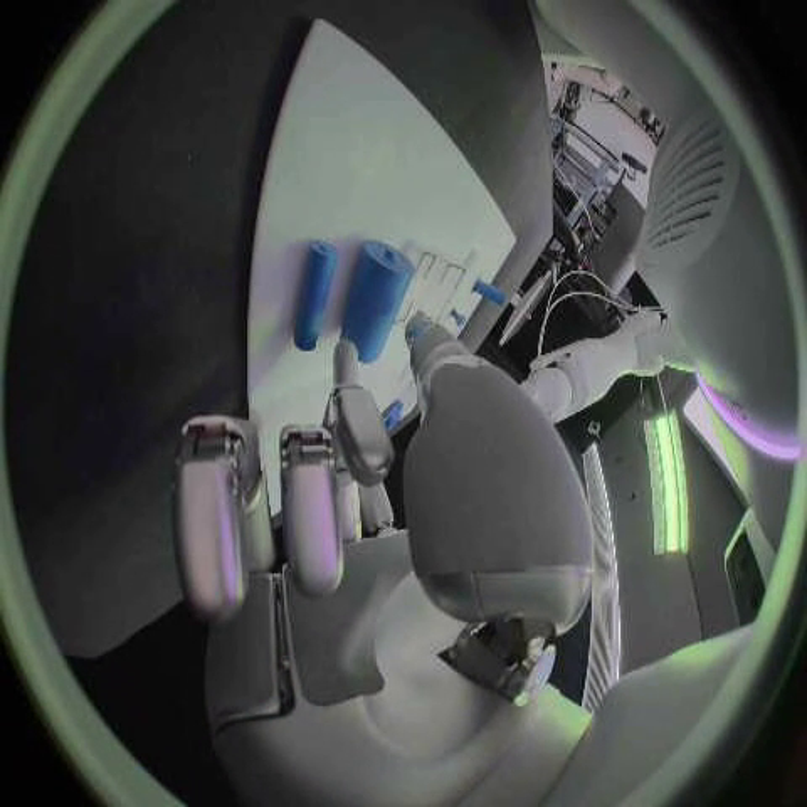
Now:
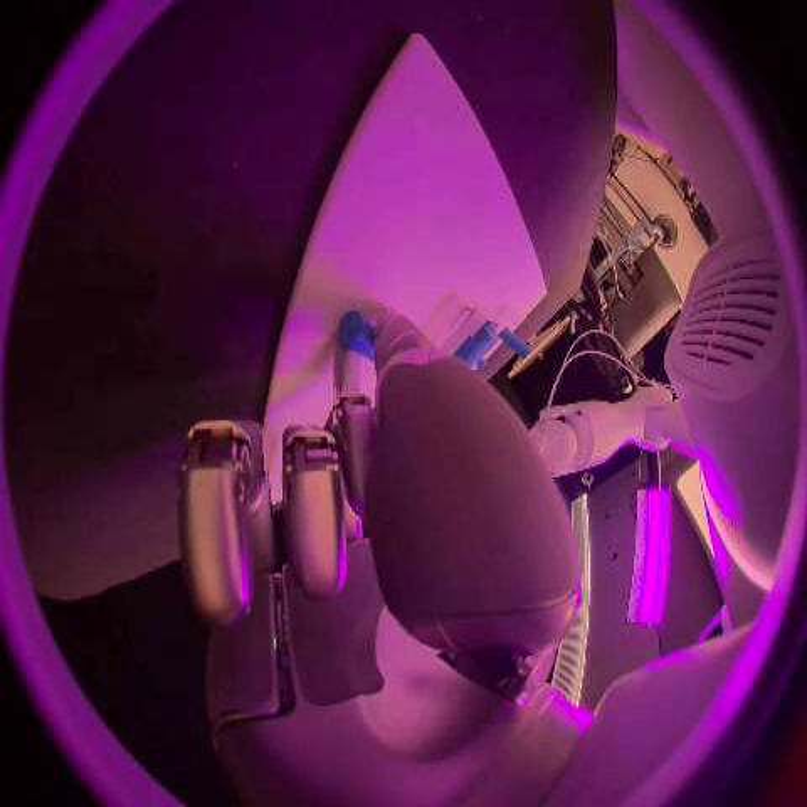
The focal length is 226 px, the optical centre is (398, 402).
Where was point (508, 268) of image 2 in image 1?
[464, 212]
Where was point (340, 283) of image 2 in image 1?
[293, 243]
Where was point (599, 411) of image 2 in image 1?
[589, 349]
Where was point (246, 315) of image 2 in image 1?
[214, 290]
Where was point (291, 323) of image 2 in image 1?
[255, 290]
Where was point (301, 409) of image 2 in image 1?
[283, 387]
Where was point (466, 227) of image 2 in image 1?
[406, 173]
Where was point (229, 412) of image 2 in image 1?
[213, 399]
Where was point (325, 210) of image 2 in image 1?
[268, 178]
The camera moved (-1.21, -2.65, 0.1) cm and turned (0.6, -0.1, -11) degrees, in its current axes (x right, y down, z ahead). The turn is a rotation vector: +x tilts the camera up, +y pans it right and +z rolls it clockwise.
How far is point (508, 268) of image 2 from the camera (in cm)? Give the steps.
Same point in image 1: (464, 212)
Lens distortion: too large to triangulate
Depth ≈ 17.2 cm
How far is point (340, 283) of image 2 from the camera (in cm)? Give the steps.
Same point in image 1: (293, 243)
Lens distortion: too large to triangulate
Depth ≈ 9.1 cm
